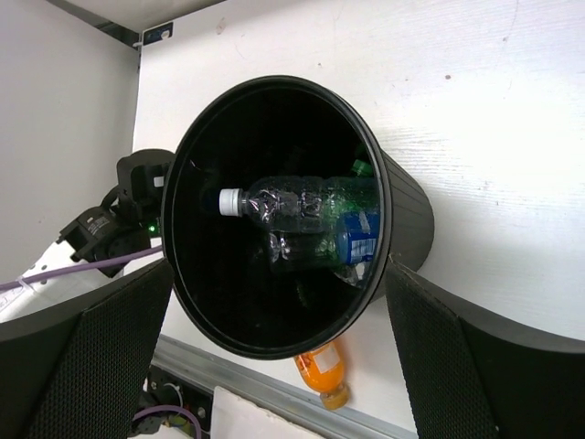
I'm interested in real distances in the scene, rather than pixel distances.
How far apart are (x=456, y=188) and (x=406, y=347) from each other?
1.283 feet

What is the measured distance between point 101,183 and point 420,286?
93.8 centimetres

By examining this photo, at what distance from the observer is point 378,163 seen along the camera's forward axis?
245mm

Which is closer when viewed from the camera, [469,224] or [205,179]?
[205,179]

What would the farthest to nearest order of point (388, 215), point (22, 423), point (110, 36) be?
point (110, 36), point (388, 215), point (22, 423)

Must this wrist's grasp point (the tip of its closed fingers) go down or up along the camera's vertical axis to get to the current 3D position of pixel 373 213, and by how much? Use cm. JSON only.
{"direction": "up", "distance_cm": 2.8}

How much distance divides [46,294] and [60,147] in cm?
52.6

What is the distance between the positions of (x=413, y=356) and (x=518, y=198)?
0.391 m

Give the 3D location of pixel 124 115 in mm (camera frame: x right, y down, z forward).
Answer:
(-430, -280, 910)

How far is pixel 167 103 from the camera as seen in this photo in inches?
31.07

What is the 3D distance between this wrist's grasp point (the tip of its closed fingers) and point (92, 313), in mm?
74

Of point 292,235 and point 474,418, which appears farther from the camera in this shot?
point 292,235

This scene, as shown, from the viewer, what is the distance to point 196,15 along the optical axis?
2.451 ft

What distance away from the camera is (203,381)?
0.708 m

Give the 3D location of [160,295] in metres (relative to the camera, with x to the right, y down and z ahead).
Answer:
(-0.051, 0.027, 0.137)

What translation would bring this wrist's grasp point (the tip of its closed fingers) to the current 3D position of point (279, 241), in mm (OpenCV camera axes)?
(-8, 1, 229)

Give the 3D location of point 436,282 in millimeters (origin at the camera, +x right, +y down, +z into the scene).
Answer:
(189, 75, 469)

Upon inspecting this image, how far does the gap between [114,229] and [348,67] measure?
408 millimetres

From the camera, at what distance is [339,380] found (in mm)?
506

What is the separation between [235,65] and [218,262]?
17.25 inches

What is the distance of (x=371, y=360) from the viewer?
516mm

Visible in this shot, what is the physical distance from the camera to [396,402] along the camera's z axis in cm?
49.4

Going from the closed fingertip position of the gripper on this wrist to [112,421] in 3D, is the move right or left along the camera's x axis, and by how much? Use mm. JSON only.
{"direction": "left", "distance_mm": 45}

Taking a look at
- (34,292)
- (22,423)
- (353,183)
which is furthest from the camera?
(34,292)

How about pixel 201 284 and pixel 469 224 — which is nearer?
pixel 201 284

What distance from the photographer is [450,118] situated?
1.532ft

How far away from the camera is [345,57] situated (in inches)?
21.82
